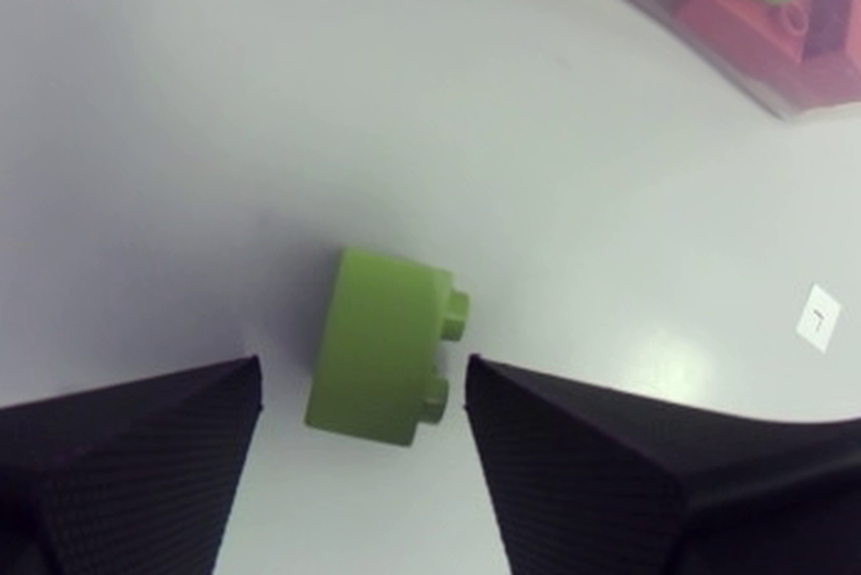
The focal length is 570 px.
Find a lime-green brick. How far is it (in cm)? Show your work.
Pixel: (381, 344)
Opposite edges: (322, 334), (441, 362)
Size in the image = √((441 − 322)² + (362 − 334)²) = 122 px
Physical size ≈ 2.1 cm
Depth = focal length × physical size ÷ size in the image = 570 × 2.1 ÷ 122 = 9.8 cm
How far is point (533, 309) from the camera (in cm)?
12.4
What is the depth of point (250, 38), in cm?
12.6
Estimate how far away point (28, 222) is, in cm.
12.4
